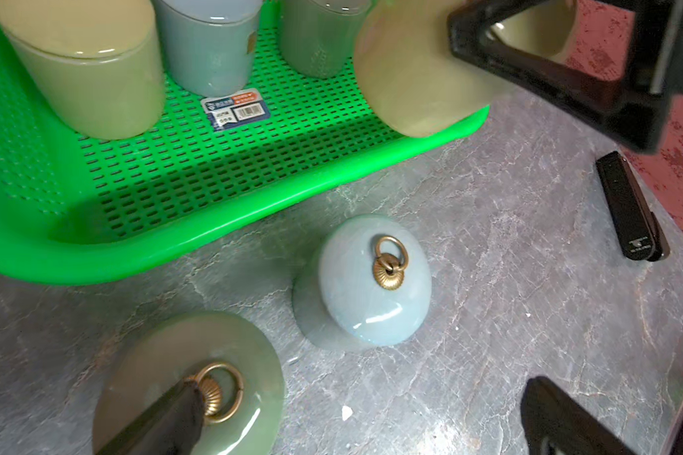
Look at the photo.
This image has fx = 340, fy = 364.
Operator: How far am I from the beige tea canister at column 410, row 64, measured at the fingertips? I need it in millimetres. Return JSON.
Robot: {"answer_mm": 130}
